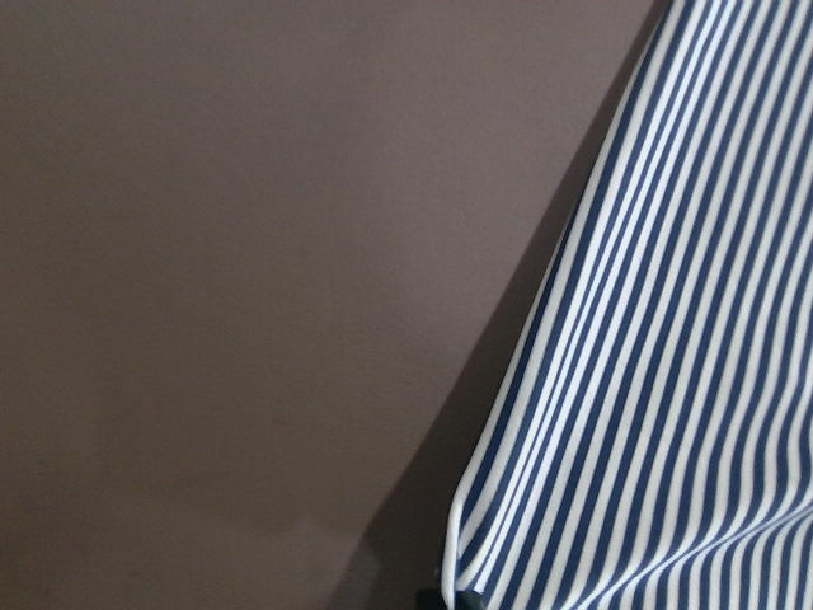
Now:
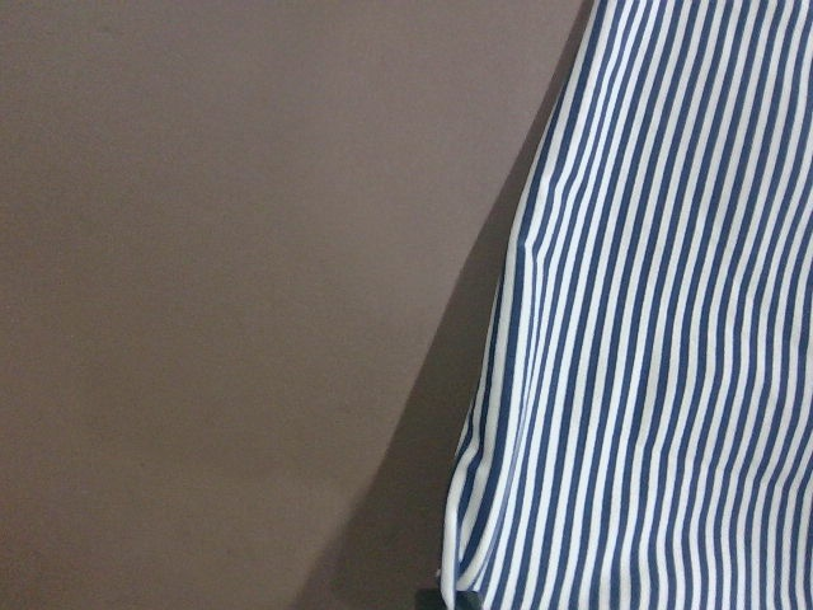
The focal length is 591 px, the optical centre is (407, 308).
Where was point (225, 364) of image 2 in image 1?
[143, 354]
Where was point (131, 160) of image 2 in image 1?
[61, 109]
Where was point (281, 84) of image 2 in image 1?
[244, 40]
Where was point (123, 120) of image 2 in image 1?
[57, 62]
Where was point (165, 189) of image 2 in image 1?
[96, 147]
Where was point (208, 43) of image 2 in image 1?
out of view
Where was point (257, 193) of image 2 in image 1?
[202, 162]
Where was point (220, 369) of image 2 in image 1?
[136, 360]
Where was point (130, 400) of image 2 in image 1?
[27, 386]
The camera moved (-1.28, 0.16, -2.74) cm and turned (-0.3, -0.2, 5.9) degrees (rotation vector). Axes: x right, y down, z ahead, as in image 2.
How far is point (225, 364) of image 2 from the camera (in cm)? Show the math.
Same point in image 1: (143, 354)
Lens distortion: small
Without the rotation = (143, 354) rotated by (0.3, 0.2, -5.9) degrees = (152, 378)
Parallax in x = 152 - 225 = -73 px
Pixels from centre = 152 - 407 = -255 px
Depth = (focal length × move right - pixels from centre × move ahead) / parallax = (591 × (-1.28) - (-255) × (-2.74)) / (-73) = (-756.48 - 698.7) / (-73) = -1455.18 / (-73) = 19.9 cm
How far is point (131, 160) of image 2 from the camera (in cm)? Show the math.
Same point in image 1: (61, 109)
Lens distortion: small
Without the rotation = (61, 109) rotated by (0.3, 0.2, -5.9) degrees = (44, 143)
Parallax in x = 44 - 131 = -87 px
Pixels from centre = 44 - 407 = -363 px
Depth = (focal length × move right - pixels from centre × move ahead) / parallax = (591 × (-1.28) - (-363) × (-2.74)) / (-87) = (-756.48 - 994.62) / (-87) = -1751.1 / (-87) = 20.1 cm
